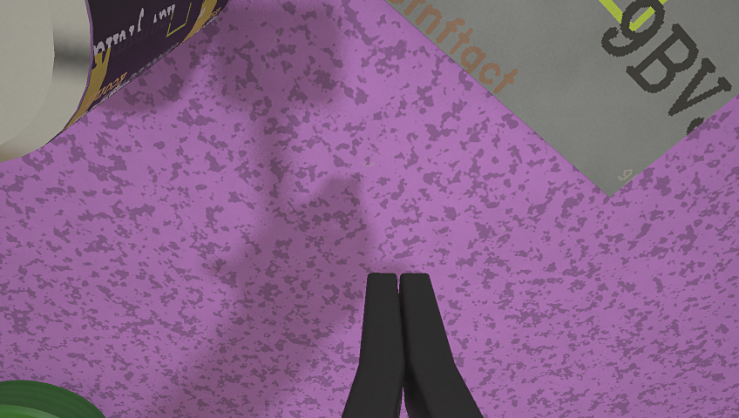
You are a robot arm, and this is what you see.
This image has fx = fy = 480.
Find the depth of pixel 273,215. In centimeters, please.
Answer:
24.5 centimeters
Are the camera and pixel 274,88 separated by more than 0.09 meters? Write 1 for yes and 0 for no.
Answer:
1
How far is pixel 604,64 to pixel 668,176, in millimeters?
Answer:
71 millimeters
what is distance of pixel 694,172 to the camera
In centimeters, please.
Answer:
23.2 centimeters
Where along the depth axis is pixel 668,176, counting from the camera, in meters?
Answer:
0.233 meters
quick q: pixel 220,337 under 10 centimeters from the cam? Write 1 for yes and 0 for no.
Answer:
0
